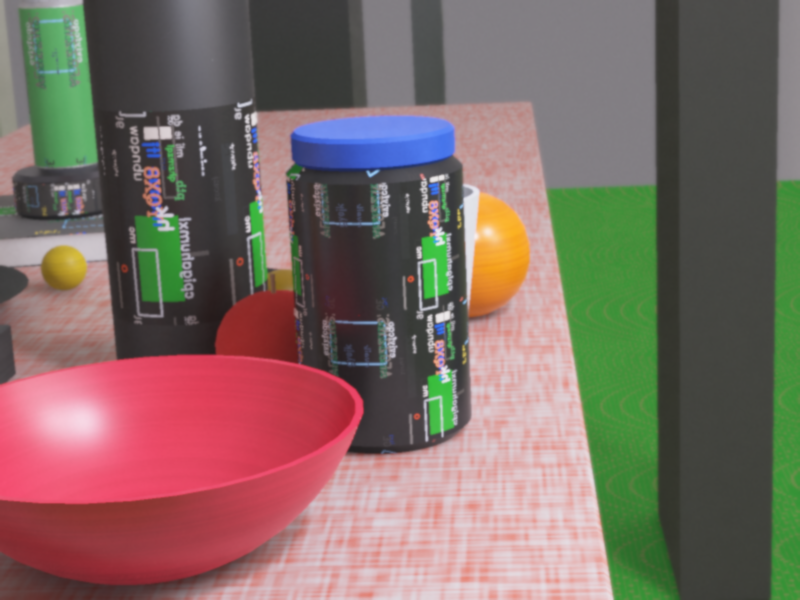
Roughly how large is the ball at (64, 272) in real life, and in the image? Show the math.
Physical size ≈ 3.1 cm
Edges: (64, 245), (64, 290)
Size in pixels = 290 - 245 = 45 px
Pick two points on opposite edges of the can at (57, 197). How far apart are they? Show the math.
Physical size ≈ 3.6 cm
Edges: (56, 173), (58, 219)
Size in pixels = sqrt((58 - 56)^2 + (219 - 173)^2) = 46 px
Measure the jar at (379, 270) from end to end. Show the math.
Physical size ≈ 16.2 cm
Edges: (370, 117), (391, 453)
Size in pixels = sqrt((391 - 370)^2 + (453 - 117)^2) = 337 px
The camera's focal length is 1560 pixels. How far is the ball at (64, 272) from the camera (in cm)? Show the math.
Depth = focal length * physical size / size in pixels = 1560 * 3.1 / 45 = 107.5 cm
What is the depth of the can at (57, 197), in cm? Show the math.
Depth = focal length * physical size / size in pixels = 1560 * 3.6 / 46 = 122.1 cm
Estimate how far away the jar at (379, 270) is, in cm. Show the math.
Depth = focal length * physical size / size in pixels = 1560 * 16.2 / 337 = 75.0 cm
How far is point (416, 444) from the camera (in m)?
0.742
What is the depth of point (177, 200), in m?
0.822
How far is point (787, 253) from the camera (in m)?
4.189
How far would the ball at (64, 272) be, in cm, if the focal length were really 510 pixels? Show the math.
Depth = focal length * physical size / size in pixels = 510 * 3.1 / 45 = 35.1 cm
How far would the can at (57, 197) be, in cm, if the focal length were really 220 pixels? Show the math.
Depth = focal length * physical size / size in pixels = 220 * 3.6 / 46 = 17.2 cm
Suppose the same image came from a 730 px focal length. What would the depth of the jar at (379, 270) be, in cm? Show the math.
Depth = focal length * physical size / size in pixels = 730 * 16.2 / 337 = 35.1 cm
